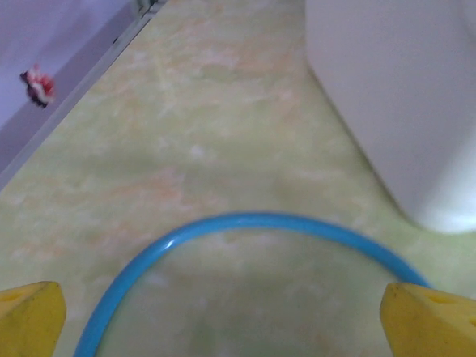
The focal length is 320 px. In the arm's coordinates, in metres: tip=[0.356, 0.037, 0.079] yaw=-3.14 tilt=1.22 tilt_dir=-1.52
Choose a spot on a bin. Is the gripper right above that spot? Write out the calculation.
Bin: pixel (396, 91)
Going straight down, the gripper lands at: (240, 337)
Gap right in the picture ≈ 0.080 m
Gap up in the picture ≈ 0.090 m
Picture right, in the arm's axes = (cos(yaw), sin(yaw)) = (cos(-3.14), sin(-3.14)) = (-1.000, -0.002)
Picture up, in the arm's axes = (-sin(yaw), cos(yaw)) = (0.002, -1.000)
Move = gap right × picture right + gap up × picture up = 0.080 × (-1.000, -0.002) + 0.090 × (0.002, -1.000) = (-0.080, -0.090) m
Target = tip + move = (0.356, 0.037) + (-0.080, -0.090) = (0.276, -0.053) m
Length of the move = √((-0.080)² + (-0.090)²) = 0.120 m
Lined up (within 0.02 m)? 0.120 ≥ 0.02, so no
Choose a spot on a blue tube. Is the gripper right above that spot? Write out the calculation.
Blue tube: pixel (234, 222)
Going straight down, the gripper lands at: (240, 337)
Gap right in the picture ≈ -0.002 m
Gap up in the picture ≈ 0.060 m
Picture right, in the arm's axes = (cos(yaw), sin(yaw)) = (cos(-3.14), sin(-3.14)) = (-1.000, -0.002)
Picture up, in the arm's axes = (-sin(yaw), cos(yaw)) = (0.002, -1.000)
Move = gap right × picture right + gap up × picture up = -0.002 × (-1.000, -0.002) + 0.060 × (0.002, -1.000) = (0.002, -0.060) m
Target = tip + move = (0.356, 0.037) + (0.002, -0.060) = (0.358, -0.023) m
Length of the move = √(0.002² + (-0.060)²) = 0.060 m
Lined up (within 0.02 m)? 0.060 ≥ 0.02, so no
